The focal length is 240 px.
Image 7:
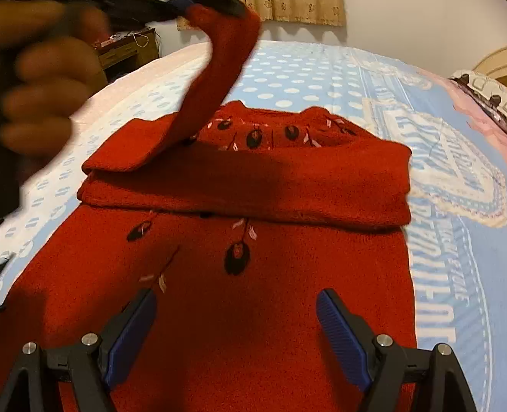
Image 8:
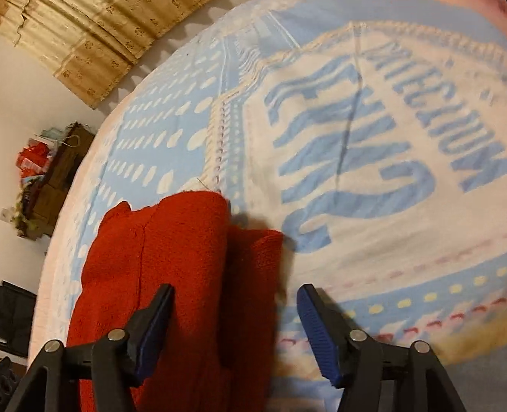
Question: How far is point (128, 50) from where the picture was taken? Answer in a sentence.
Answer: I'd estimate 1382 mm.

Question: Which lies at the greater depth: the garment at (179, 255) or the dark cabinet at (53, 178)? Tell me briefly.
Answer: The dark cabinet, I'd say.

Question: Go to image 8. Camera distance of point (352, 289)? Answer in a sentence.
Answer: Point (352, 289) sits about 100 mm away.

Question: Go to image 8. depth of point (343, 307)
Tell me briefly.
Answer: Maybe 98 mm.

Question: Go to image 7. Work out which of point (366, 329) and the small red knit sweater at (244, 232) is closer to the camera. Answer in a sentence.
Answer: Point (366, 329) is the nearer one.

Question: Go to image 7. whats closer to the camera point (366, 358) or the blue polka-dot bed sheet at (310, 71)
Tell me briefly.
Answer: Point (366, 358), by the look of it.

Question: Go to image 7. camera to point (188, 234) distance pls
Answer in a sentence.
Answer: I'd estimate 193 mm.

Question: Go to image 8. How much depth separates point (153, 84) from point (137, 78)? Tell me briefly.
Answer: About 1020 mm further away.

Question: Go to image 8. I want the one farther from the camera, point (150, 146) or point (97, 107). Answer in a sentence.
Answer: Point (97, 107) is the more distant one.

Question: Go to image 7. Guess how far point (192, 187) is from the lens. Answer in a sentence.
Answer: I'd say 231 mm.

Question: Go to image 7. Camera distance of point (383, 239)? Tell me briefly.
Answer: About 175 mm.

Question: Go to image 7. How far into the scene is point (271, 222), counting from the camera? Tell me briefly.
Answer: 198 mm, roughly.

